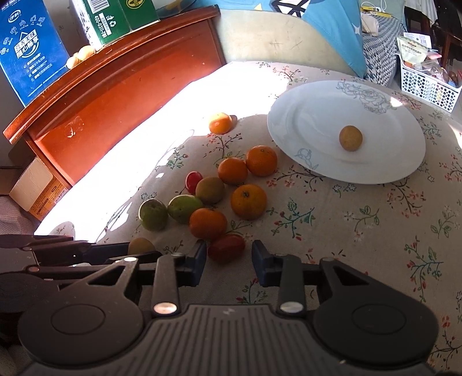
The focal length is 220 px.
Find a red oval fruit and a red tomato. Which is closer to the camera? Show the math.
Red oval fruit: pixel (228, 247), depth ≈ 16.1 cm
Red tomato: pixel (195, 176), depth ≈ 22.4 cm
Compare the depths: 16.1 < 22.4
Closer: red oval fruit
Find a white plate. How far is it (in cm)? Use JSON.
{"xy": [307, 119], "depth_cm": 24.6}
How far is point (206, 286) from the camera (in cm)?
16.0
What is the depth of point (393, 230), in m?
0.142
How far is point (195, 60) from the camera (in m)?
0.401
